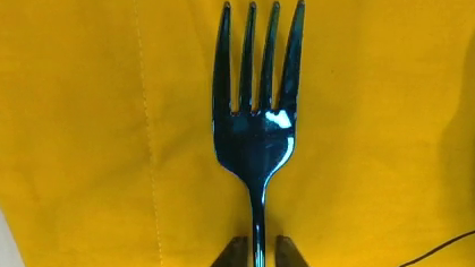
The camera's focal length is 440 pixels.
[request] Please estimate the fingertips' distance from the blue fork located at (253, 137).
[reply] Approximately 4.2 centimeters.
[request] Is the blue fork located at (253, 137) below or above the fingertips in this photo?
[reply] Above.
